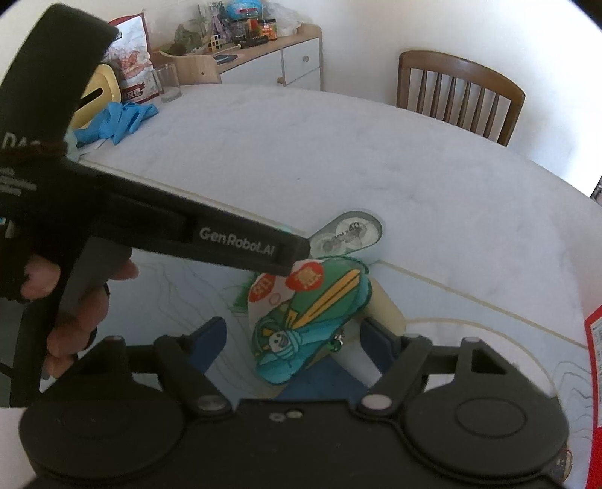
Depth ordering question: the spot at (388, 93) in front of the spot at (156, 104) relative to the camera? No
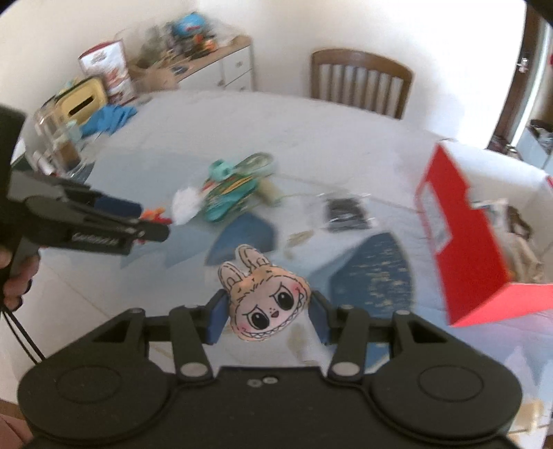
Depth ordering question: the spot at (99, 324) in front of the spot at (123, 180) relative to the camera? Yes
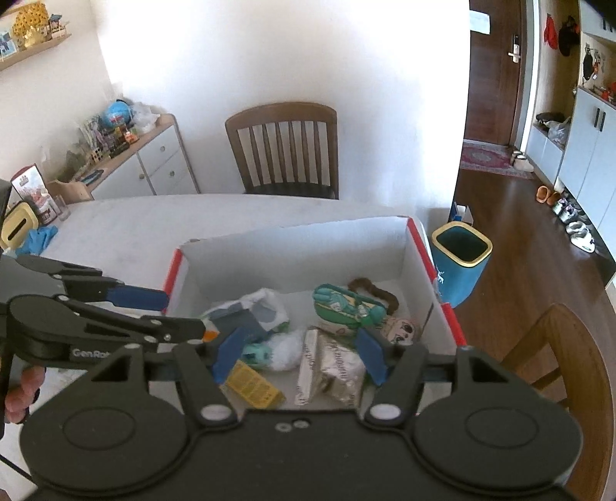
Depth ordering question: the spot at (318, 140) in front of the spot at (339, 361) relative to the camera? No
